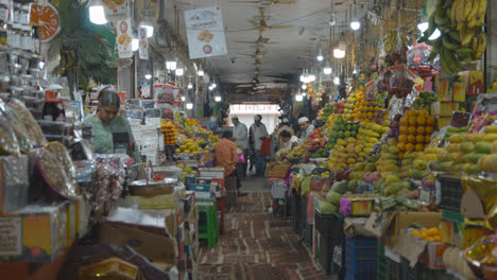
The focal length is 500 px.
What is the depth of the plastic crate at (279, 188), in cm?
911.7
